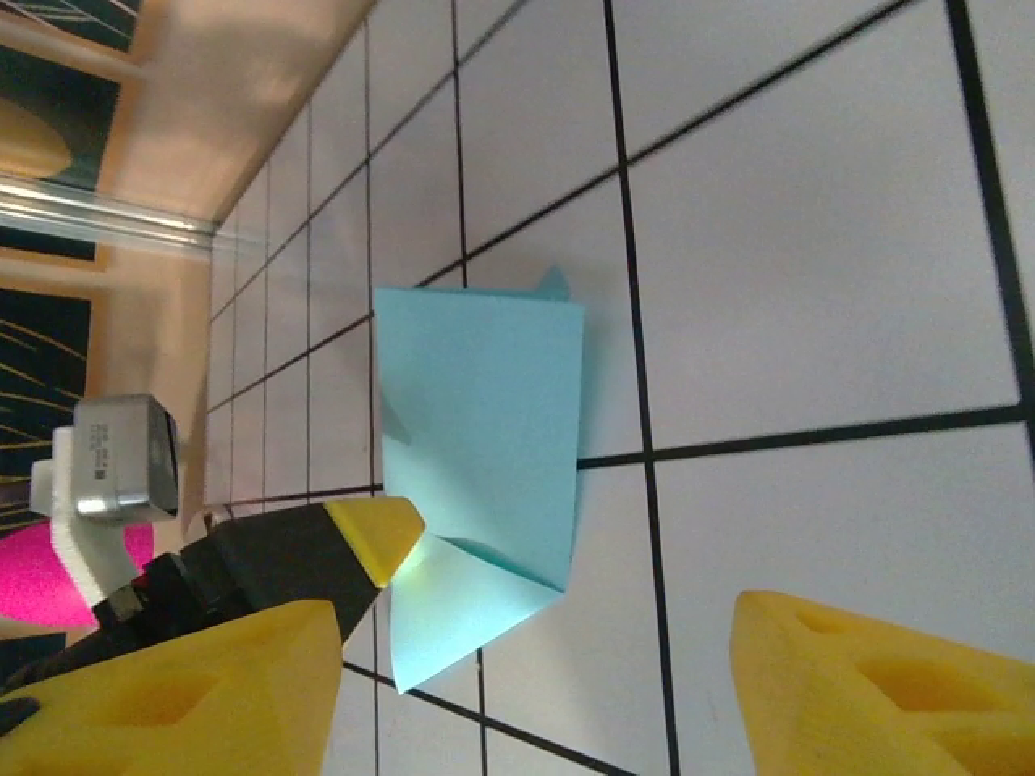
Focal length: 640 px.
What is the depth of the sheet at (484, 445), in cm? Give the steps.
Real size: about 13.9 cm
Opposite edges: (477, 290), (494, 639)
Apparent size = sqrt((494 - 477)^2 + (639 - 290)^2) = 349 px
Depth = focal length * real size / apparent size = 640 * 13.9 / 349 = 25.5 cm
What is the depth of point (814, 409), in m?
0.161
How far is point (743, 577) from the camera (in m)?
0.174
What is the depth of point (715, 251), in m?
0.188
